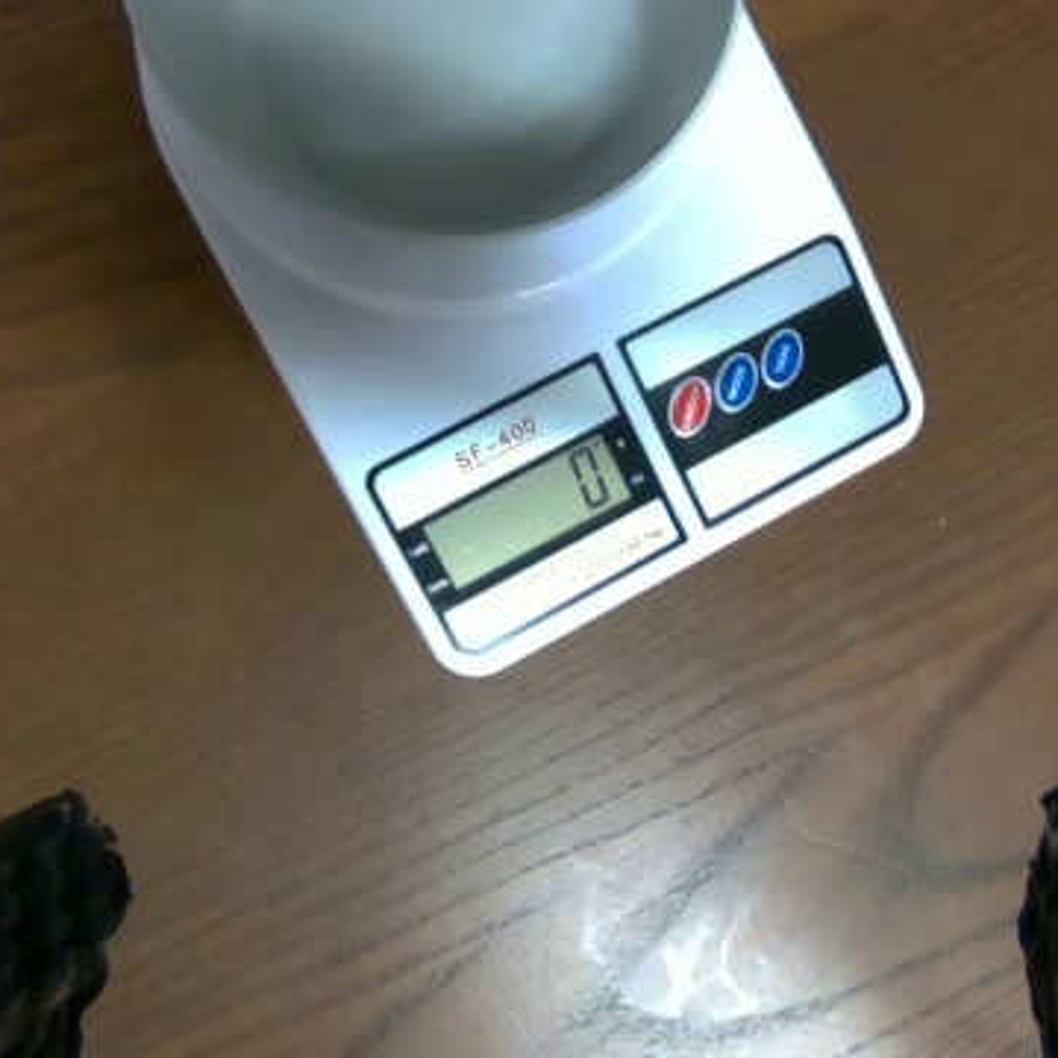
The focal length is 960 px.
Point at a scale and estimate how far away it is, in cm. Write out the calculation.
Pixel: (595, 383)
Edges: (276, 369), (788, 104)
Apparent span = √((788 − 276)² + (369 − 104)²) = 577 px
True span ≈ 15.0 cm
Distance from the camera = focal length × true span / apparent span = 960 × 15.0 / 577 = 25.0 cm
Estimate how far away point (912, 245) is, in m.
0.281
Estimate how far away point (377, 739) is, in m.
0.260
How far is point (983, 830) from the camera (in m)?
0.284
